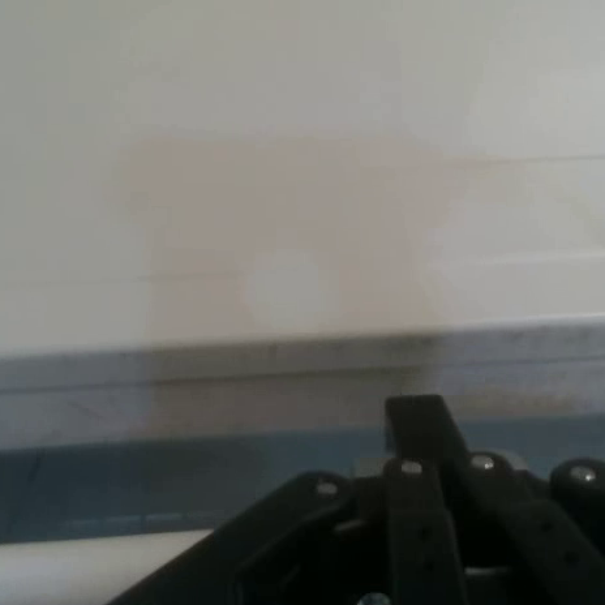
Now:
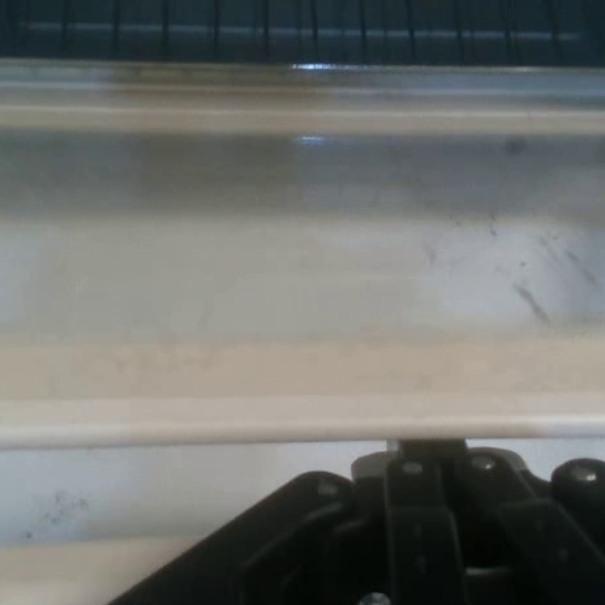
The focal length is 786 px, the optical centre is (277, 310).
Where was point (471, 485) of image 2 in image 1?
on the gripper
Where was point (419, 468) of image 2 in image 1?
on the gripper
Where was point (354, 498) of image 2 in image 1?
on the gripper
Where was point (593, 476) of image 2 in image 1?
on the gripper
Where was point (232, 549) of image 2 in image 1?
on the gripper
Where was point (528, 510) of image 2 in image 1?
on the gripper
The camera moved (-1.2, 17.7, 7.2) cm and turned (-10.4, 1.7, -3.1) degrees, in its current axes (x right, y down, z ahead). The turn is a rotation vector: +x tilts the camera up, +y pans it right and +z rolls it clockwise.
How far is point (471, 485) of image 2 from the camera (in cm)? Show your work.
Same point in image 1: it moves with the camera, so can't triangulate
Depth by eye ≈ 13.1 cm
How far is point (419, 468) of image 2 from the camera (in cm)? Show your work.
Same point in image 1: it moves with the camera, so can't triangulate
Depth by eye ≈ 13.7 cm
